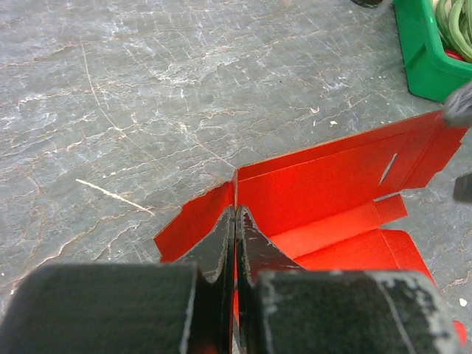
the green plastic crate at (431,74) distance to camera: 33.2 cm
